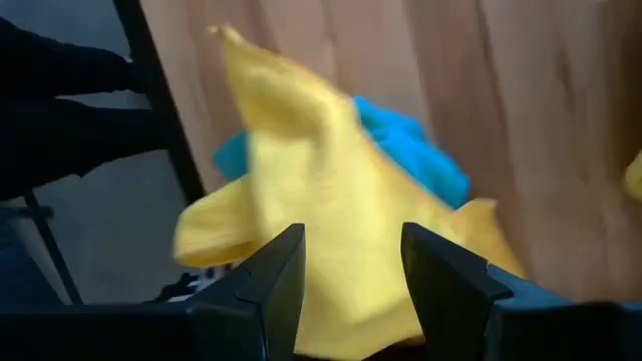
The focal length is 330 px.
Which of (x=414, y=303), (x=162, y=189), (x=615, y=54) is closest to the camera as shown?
(x=414, y=303)

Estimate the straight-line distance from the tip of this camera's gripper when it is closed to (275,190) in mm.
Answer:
52

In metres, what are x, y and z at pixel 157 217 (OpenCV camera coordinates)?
(-0.710, 0.152, 1.359)

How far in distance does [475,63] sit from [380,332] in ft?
0.566

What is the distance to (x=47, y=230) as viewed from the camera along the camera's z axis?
152.1cm

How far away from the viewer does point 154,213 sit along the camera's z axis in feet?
4.458

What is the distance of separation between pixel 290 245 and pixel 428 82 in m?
0.166

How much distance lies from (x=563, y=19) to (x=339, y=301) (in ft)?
0.662

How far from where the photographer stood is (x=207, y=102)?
0.249 metres

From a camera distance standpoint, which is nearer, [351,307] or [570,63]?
[351,307]

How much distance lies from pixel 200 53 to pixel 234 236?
146 millimetres

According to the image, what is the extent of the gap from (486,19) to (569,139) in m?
0.090

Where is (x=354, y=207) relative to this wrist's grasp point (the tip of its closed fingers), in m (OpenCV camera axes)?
(0.003, -0.006, 0.045)

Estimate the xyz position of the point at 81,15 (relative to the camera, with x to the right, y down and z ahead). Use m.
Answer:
(-0.817, -0.551, 1.071)

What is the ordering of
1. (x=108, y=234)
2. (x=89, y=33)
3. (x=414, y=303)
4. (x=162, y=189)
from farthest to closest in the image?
(x=108, y=234) > (x=162, y=189) > (x=89, y=33) > (x=414, y=303)

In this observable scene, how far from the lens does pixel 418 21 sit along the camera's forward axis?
20.3 centimetres

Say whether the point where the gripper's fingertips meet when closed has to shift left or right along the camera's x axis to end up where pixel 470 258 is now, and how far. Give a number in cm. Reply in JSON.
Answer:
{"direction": "right", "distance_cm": 2.4}

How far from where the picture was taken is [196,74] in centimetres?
24.6

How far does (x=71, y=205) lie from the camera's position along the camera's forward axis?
145.6cm

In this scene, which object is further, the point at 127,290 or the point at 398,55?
the point at 127,290

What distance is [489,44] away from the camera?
0.196 m

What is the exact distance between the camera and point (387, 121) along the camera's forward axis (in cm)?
19.5

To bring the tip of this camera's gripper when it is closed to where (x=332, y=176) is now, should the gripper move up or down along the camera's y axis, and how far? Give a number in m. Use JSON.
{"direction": "up", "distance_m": 0.020}

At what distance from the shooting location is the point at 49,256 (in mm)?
1491

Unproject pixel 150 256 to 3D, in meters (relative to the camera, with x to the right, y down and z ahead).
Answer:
(-0.774, 0.331, 1.421)

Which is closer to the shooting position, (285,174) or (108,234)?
(285,174)

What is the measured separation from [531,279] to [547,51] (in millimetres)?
148
